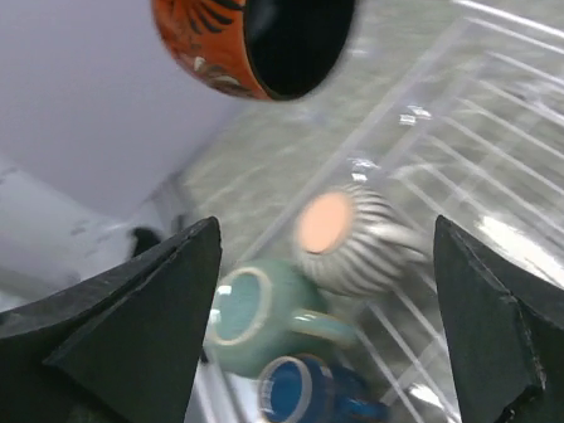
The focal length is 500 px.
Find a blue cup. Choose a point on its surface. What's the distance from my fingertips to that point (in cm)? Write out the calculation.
Where the fingertips would meet: at (324, 228), depth ≈ 14.9 cm
Blue cup: at (316, 403), depth ≈ 35.3 cm
Ahead = object depth - fingertip depth = 35.3 - 14.9 = 20.4 cm
Right of the fingertips ≈ -1.3 cm
Down from the fingertips ≈ 15.1 cm
Total distance = sqrt(ahead^2 + right^2 + down^2) = sqrt(20.4^2 + (-1.3)^2 + 15.1^2) = 25.4 cm
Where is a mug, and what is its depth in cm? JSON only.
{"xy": [238, 44], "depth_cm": 16.4}
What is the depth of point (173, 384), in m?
0.107
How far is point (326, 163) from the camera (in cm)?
67.3
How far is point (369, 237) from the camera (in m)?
0.413
